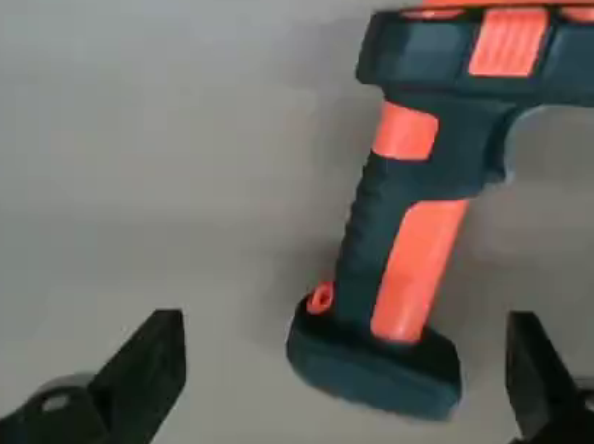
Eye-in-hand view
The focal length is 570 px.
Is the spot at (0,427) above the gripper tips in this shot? No.
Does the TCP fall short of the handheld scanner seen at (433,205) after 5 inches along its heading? No.
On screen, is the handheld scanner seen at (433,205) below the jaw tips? No.
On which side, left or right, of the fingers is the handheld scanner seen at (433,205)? right
